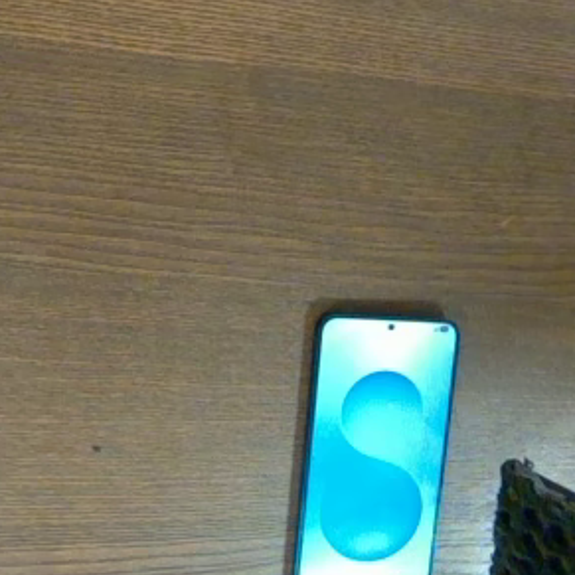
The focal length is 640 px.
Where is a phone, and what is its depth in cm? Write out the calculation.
Position in the image: (382, 386)
Endpoints: (308, 458), (441, 470)
Apparent size = sqrt((441 - 308)**2 + (470 - 458)**2) = 134 px
True size ~ 7.2 cm
Distance from the camera = focal length * true size / apparent size = 640 * 7.2 / 134 = 34.4 cm
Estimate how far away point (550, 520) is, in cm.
8.4
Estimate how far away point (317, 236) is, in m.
0.322
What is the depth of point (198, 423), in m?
0.323
